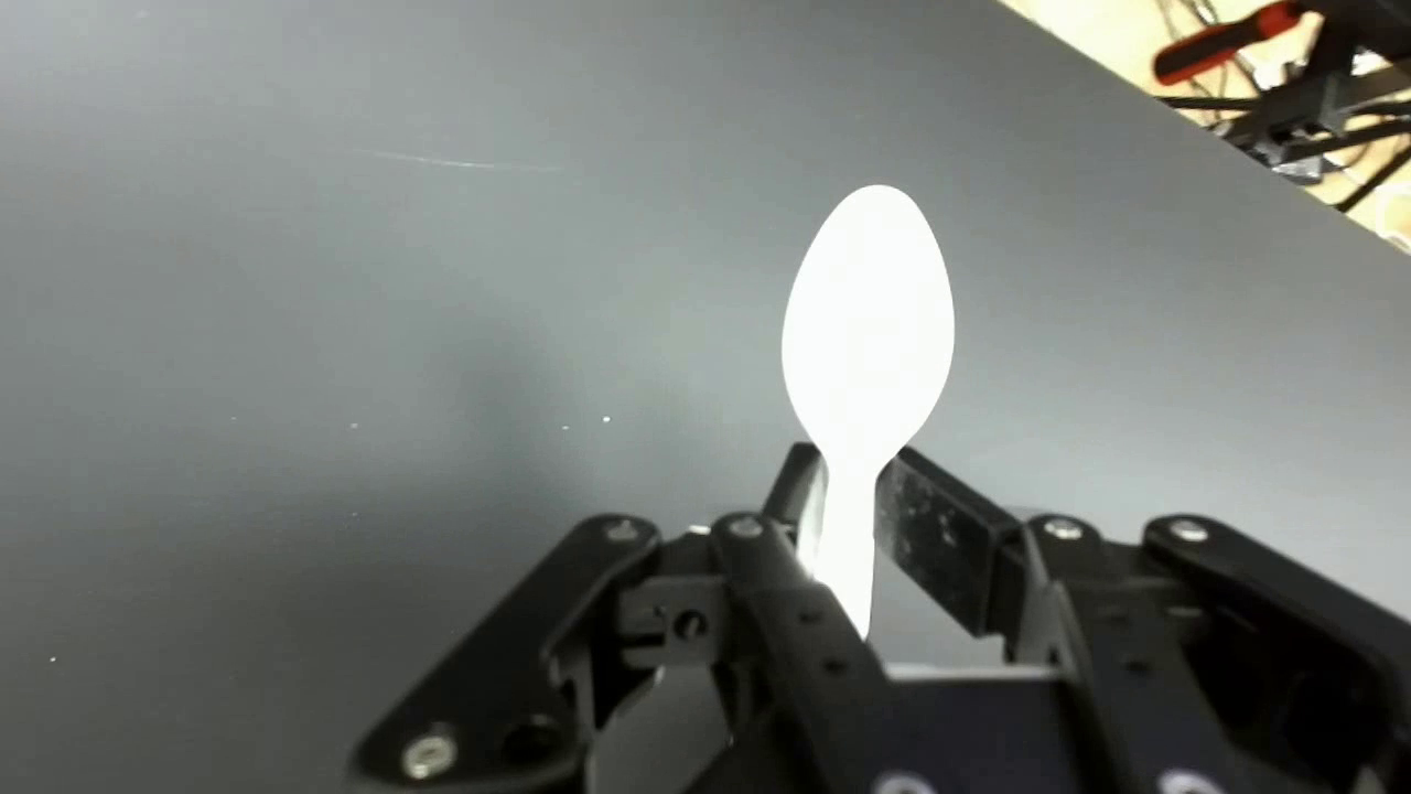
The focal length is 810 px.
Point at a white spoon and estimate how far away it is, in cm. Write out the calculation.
Pixel: (869, 315)
Endpoints: (786, 386), (922, 424)
Size in pixels = √((922 - 786)² + (424 - 386)²) = 141 px
True size ≈ 2.9 cm
Depth = focal length · true size / size in pixels = 810 · 2.9 / 141 = 16.7 cm
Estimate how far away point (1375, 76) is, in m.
0.428
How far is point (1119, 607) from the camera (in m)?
0.100
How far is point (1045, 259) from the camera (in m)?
0.353
